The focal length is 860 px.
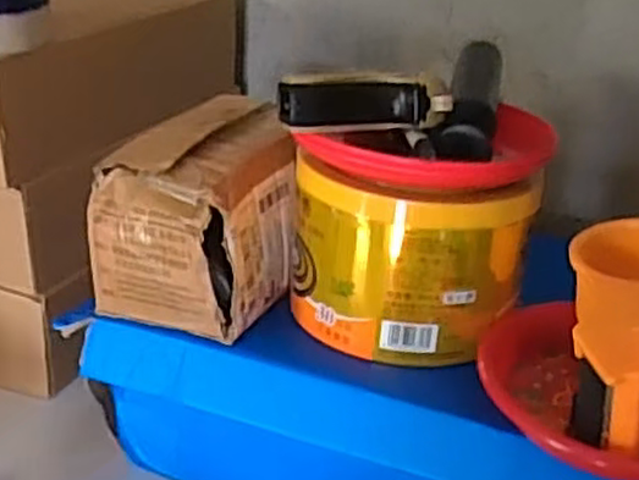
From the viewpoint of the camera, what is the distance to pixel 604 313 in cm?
40.5

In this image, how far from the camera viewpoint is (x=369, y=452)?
443 millimetres

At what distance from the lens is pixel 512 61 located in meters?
0.659

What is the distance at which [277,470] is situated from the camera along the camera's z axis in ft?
1.747

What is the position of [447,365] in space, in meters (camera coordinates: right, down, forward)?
(0.070, 0.069, 0.464)

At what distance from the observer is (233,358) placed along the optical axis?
476mm

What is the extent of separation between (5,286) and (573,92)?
0.428 metres

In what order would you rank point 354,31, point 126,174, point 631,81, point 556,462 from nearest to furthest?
point 556,462, point 126,174, point 631,81, point 354,31

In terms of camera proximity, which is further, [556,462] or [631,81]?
[631,81]

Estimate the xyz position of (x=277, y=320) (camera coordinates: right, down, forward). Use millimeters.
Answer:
(-24, 47, 502)

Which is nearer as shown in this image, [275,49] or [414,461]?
[414,461]

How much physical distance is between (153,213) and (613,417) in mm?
249

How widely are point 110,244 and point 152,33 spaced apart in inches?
8.23

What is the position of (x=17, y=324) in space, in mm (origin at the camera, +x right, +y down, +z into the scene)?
(-205, 58, 598)

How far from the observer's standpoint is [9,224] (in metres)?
0.566

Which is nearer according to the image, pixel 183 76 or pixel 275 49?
pixel 183 76

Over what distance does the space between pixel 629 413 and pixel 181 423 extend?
0.289 metres

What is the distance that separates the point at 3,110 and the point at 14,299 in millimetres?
135

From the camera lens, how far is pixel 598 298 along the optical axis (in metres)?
0.420

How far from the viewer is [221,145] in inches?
19.30

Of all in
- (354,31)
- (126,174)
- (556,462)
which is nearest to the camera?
(556,462)

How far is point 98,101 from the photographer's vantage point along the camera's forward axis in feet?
1.968

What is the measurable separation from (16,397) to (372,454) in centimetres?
29.4
